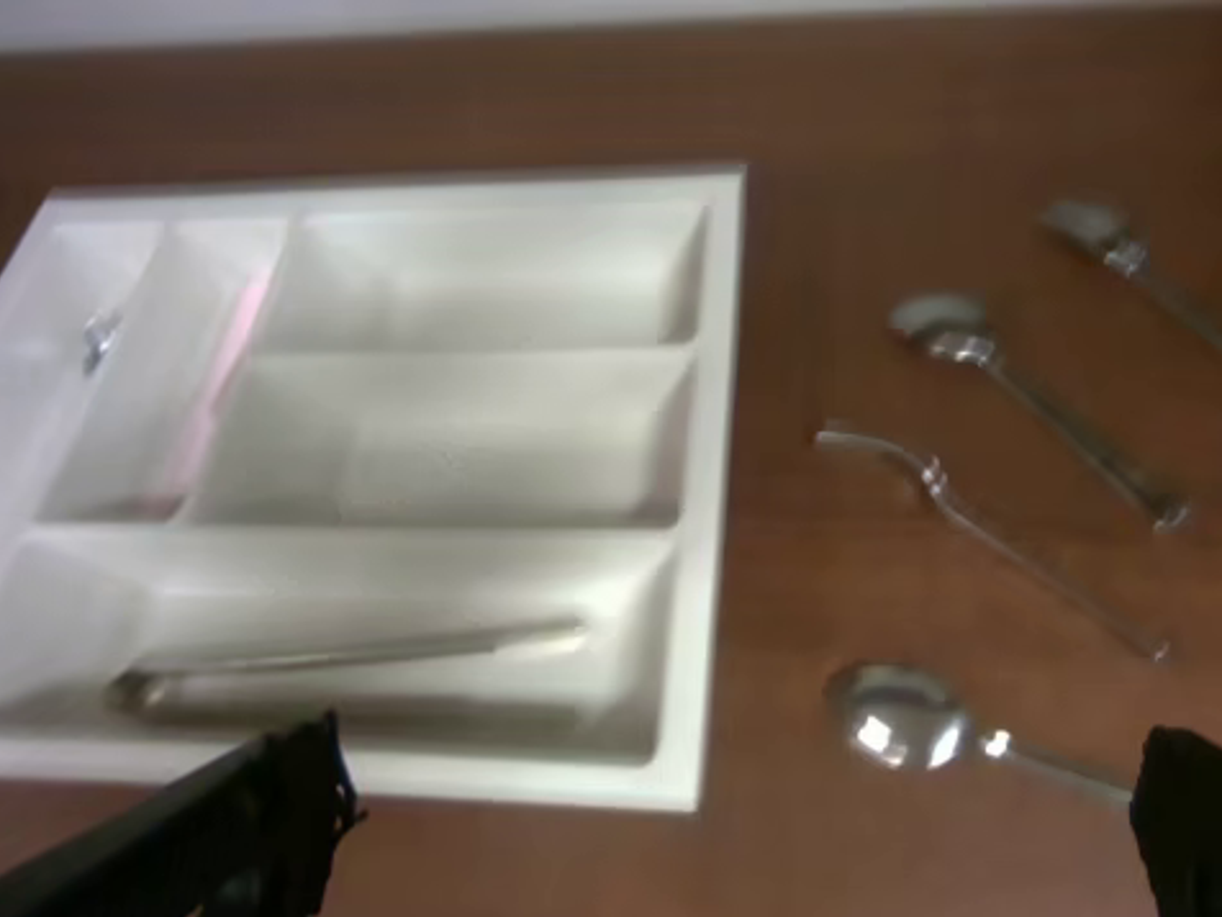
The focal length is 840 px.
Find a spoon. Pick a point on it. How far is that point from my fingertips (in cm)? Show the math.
Where the fingertips would meet: at (730, 765), depth ≈ 9.5 cm
Spoon: at (935, 319), depth ≈ 46.2 cm
Ahead = object depth - fingertip depth = 46.2 - 9.5 = 36.7 cm
Right of the fingertips ≈ 11.3 cm
Down from the fingertips ≈ -11.2 cm
Straight-line distance = √(ahead² + right² + down²) = √(36.7² + 11.3² + (-11.2)²) = 40.0 cm
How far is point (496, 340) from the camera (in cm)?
49.0
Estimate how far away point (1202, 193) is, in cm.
49.0
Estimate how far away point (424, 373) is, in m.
0.445
